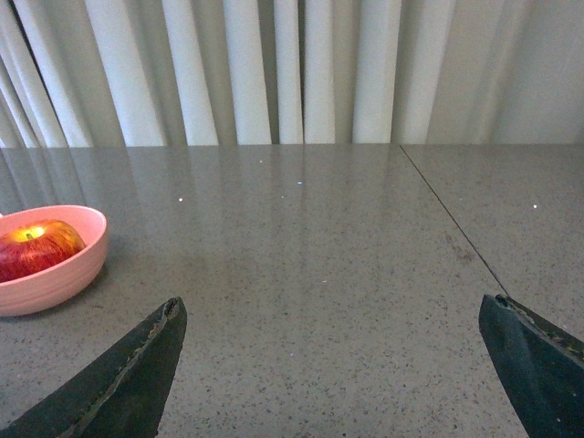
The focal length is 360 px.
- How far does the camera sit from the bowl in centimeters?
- 29.6 cm
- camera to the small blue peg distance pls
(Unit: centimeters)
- Not in view
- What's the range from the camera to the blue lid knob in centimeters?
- Not in this picture
